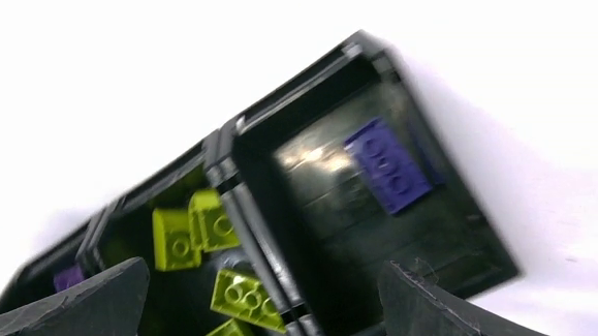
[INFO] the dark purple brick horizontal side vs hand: right
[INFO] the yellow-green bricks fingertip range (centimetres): 16.8
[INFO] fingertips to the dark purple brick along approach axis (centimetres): 13.3
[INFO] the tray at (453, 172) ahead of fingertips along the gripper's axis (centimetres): 7.4
